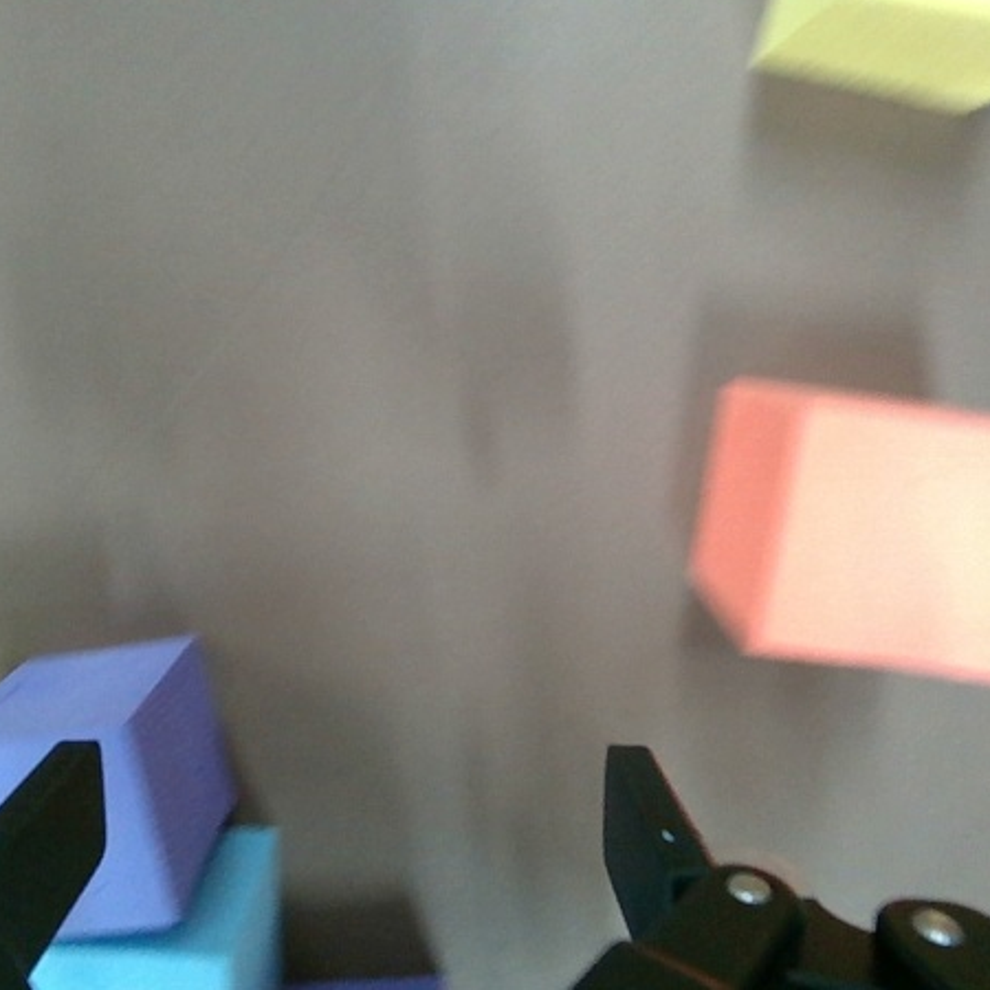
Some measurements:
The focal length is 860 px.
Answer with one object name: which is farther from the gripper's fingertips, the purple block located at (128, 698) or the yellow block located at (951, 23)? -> The yellow block
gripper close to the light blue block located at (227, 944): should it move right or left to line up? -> Left
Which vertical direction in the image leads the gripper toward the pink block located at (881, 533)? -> Up
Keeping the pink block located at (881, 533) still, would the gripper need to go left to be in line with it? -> No
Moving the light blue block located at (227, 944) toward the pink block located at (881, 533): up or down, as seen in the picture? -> Up
